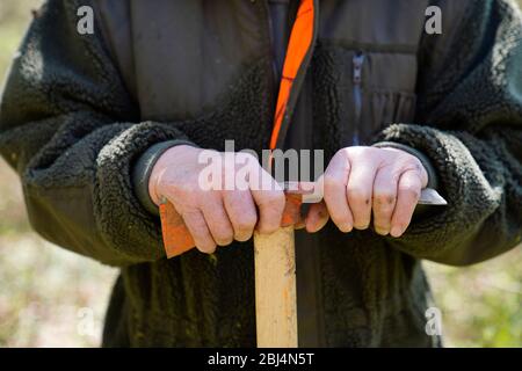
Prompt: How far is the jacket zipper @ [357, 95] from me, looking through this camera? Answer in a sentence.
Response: Along the camera's viewing axis, the jacket zipper @ [357, 95] is 4.3 ft out.

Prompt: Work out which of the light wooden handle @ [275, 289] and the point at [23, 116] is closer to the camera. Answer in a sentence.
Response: Of the light wooden handle @ [275, 289] and the point at [23, 116], the one in front from the camera's view is the light wooden handle @ [275, 289].

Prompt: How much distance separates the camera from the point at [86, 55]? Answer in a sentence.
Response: The distance between the camera and the point at [86, 55] comes out to 4.3 ft.

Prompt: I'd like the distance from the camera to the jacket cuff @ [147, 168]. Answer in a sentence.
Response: The estimated depth of the jacket cuff @ [147, 168] from the camera is 3.9 ft.

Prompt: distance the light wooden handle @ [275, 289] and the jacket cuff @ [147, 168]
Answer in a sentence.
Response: The 3D distance between the light wooden handle @ [275, 289] and the jacket cuff @ [147, 168] comes to 0.6 ft.

